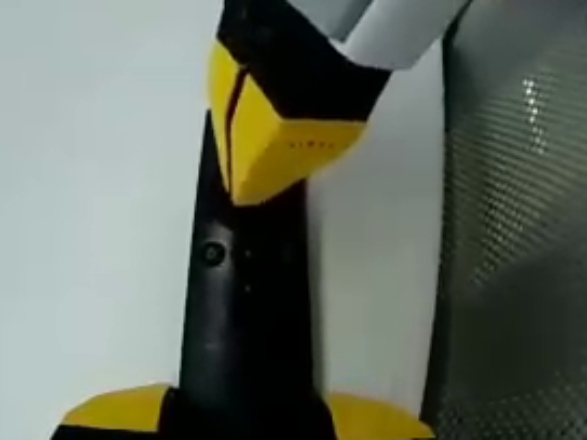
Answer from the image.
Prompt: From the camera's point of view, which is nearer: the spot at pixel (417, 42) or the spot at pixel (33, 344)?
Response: The spot at pixel (417, 42)

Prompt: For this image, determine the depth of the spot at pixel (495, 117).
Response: 18.3 centimeters

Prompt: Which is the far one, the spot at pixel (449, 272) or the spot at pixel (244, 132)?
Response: The spot at pixel (449, 272)

